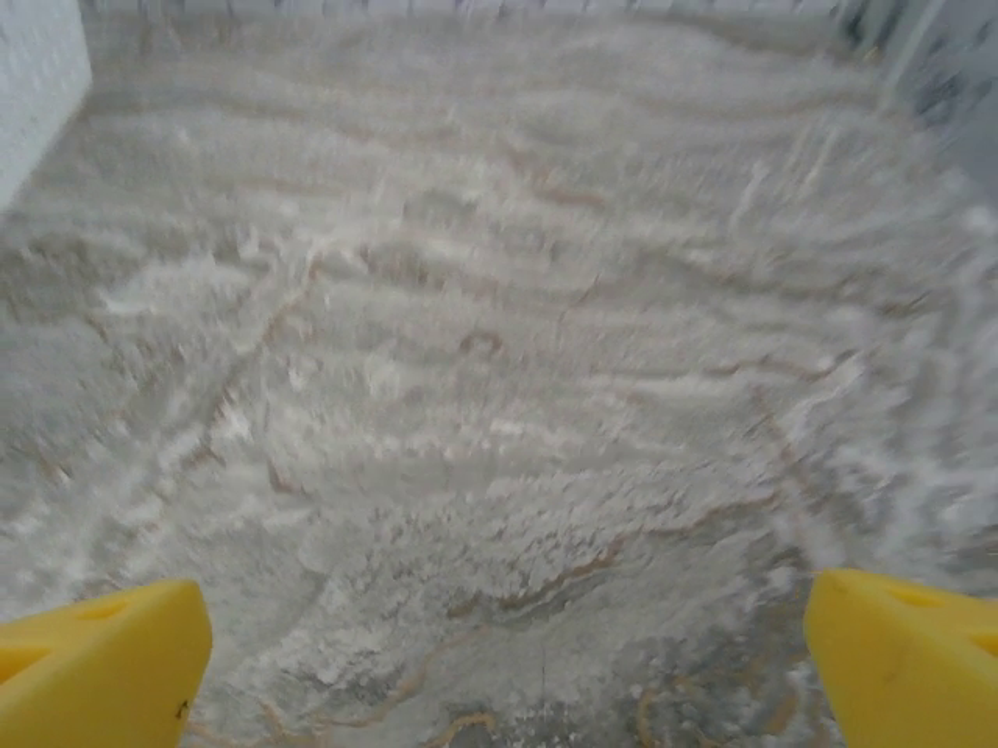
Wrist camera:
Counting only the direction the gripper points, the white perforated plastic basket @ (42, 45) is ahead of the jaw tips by 8.7 inches.
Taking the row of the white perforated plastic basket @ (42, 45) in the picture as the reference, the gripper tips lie below it.
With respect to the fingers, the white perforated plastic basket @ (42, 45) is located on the left.
